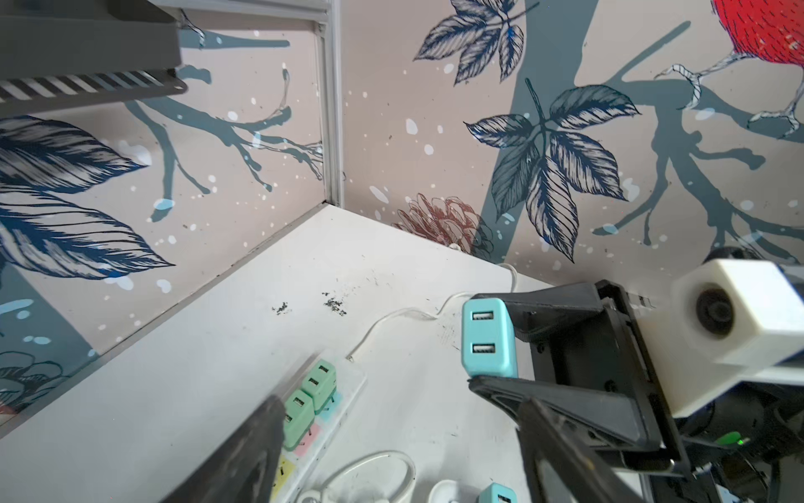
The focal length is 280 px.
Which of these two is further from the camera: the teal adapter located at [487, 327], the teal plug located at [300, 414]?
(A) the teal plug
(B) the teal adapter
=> A
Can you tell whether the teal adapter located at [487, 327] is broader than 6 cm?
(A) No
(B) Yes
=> A
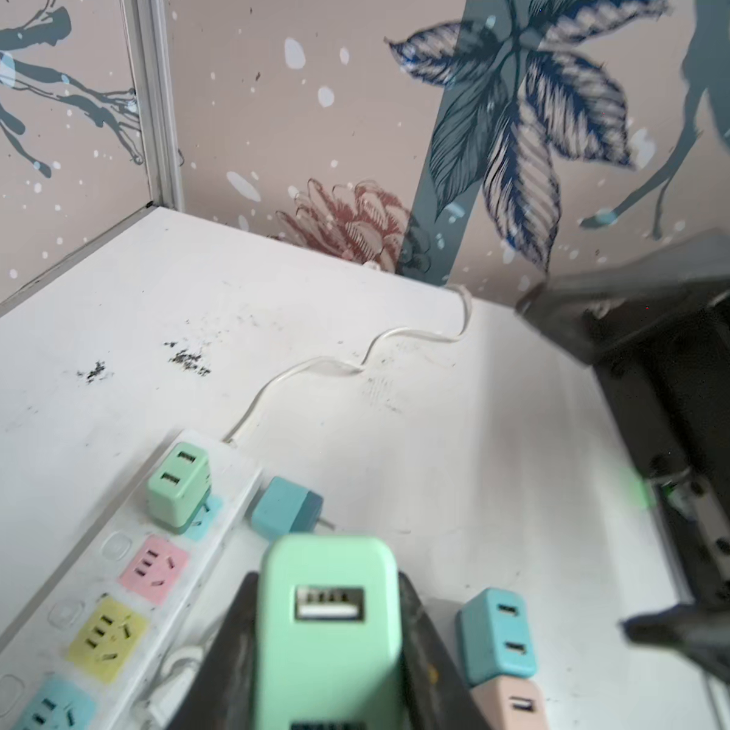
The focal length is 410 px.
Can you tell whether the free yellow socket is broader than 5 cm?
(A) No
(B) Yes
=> A
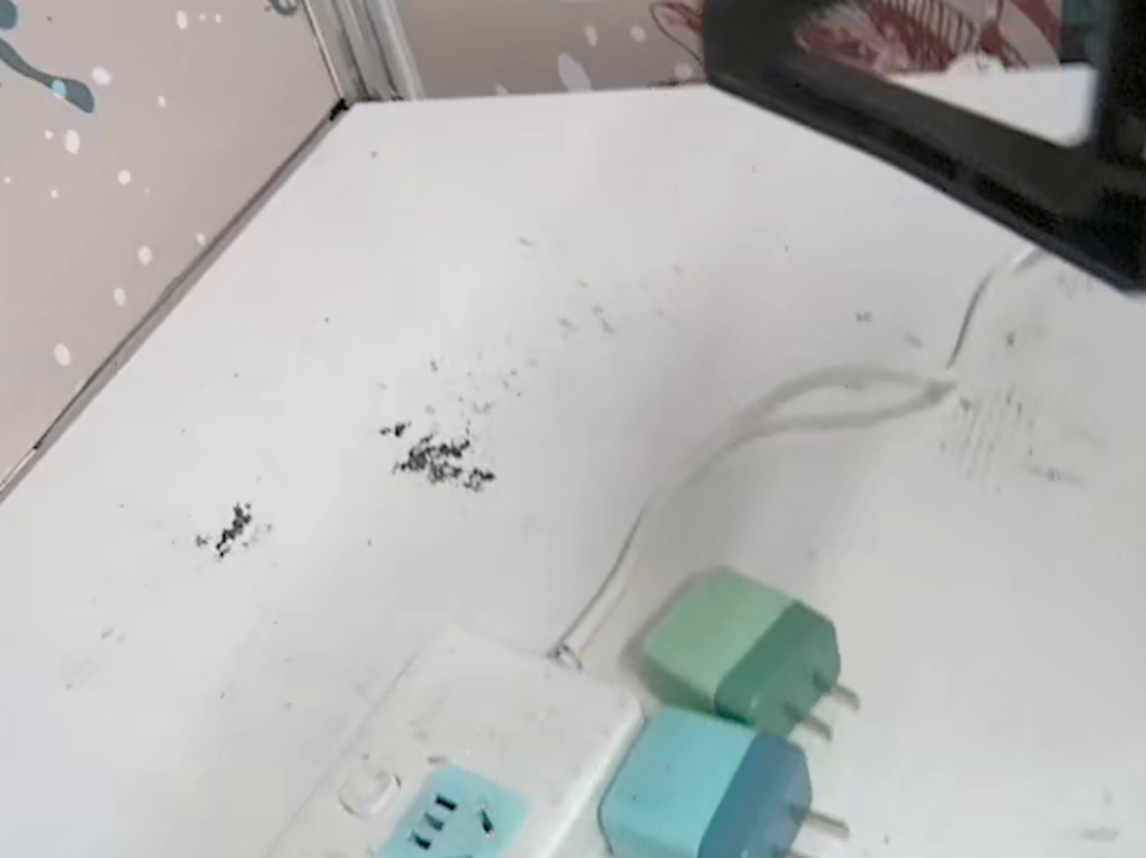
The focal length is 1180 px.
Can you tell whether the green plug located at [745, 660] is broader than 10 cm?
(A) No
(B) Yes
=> A
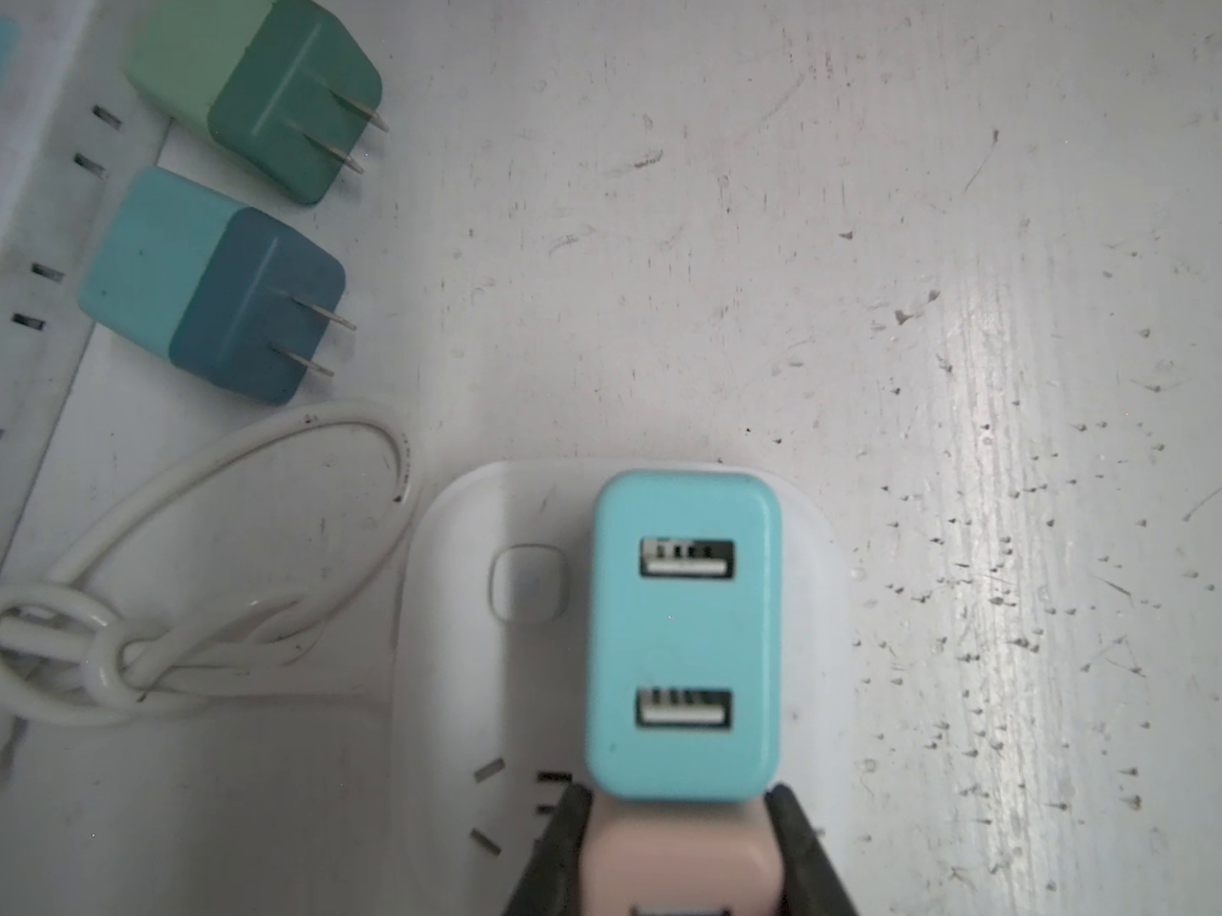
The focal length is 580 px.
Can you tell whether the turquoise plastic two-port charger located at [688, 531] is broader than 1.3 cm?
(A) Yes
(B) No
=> A
